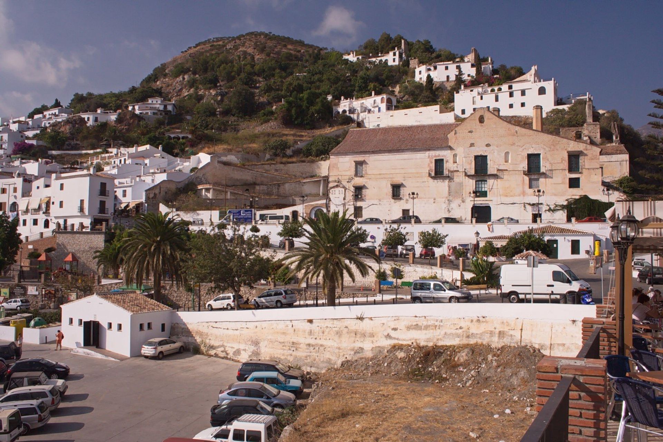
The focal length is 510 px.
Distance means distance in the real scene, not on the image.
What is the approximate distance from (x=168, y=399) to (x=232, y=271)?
409 inches

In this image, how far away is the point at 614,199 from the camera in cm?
4228

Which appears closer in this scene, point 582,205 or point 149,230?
point 149,230

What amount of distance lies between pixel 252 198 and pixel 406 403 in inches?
1756

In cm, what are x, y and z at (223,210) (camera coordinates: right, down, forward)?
(-1021, -96, 4828)

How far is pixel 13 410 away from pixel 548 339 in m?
17.0

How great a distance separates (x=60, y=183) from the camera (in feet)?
168

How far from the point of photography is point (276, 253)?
3744 cm

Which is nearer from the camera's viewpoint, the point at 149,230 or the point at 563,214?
the point at 149,230

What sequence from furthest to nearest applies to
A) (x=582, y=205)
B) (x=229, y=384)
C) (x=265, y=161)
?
(x=265, y=161), (x=582, y=205), (x=229, y=384)

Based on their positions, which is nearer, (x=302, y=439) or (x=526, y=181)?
(x=302, y=439)

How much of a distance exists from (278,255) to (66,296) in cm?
1648

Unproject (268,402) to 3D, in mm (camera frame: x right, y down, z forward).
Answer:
(-2133, 6141, 17266)

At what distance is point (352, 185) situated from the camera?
49.6 m

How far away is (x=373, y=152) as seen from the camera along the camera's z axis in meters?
49.4

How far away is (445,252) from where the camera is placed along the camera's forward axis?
39000mm

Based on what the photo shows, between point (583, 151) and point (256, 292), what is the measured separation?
99.2ft

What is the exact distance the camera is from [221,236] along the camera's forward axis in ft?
99.5

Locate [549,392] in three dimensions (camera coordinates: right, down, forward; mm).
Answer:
(2407, 1899, 5641)

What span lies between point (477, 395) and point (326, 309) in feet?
26.9

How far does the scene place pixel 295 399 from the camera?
18.2m

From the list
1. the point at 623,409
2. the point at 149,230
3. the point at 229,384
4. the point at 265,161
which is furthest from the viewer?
the point at 265,161

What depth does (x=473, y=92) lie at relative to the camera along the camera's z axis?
77.7 m
